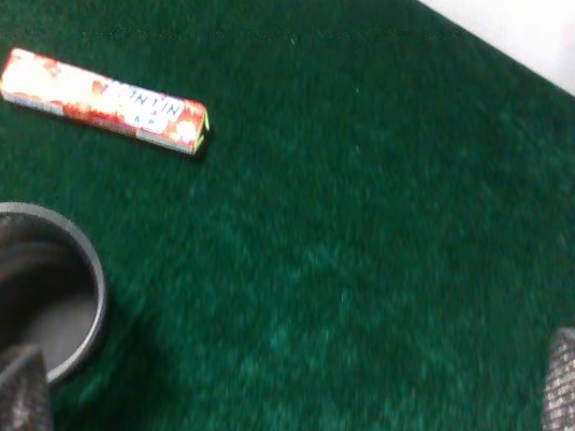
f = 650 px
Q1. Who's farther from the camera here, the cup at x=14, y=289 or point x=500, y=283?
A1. point x=500, y=283

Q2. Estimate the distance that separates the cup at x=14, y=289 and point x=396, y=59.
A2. 0.313 metres

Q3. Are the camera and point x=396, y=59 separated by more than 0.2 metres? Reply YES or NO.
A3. YES

